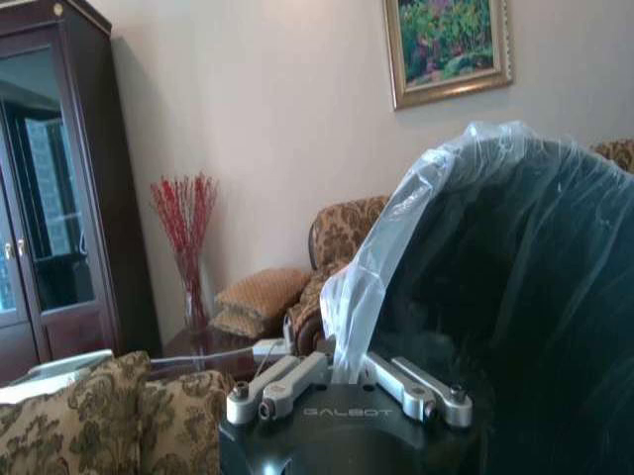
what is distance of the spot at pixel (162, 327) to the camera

The distance between the lens and the spot at pixel (162, 327) is 220 cm.

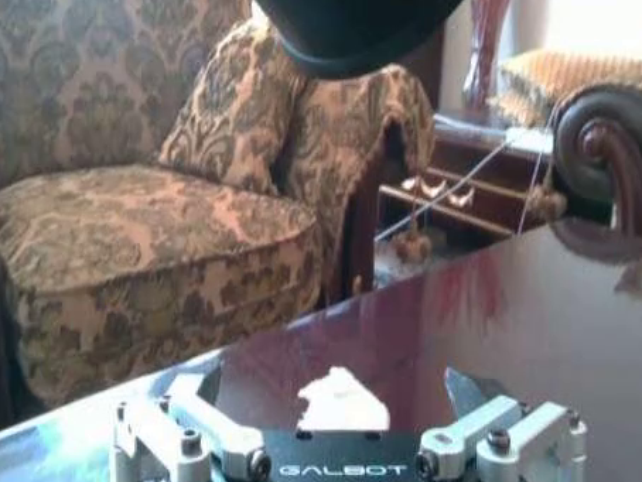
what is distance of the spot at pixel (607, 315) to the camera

The distance between the lens and the spot at pixel (607, 315) is 45 cm.

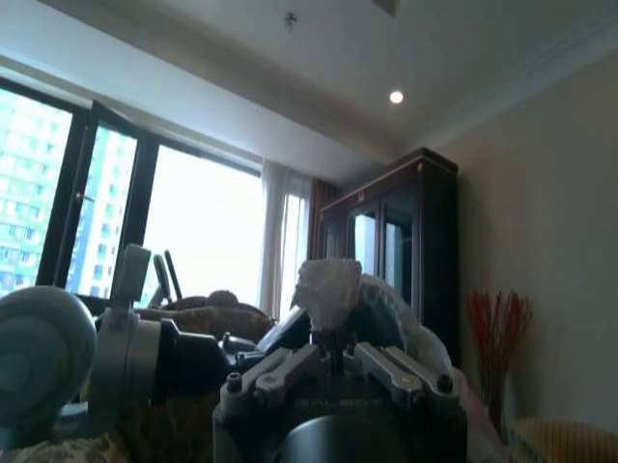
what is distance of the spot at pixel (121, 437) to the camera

The distance between the lens and the spot at pixel (121, 437) is 100 cm.

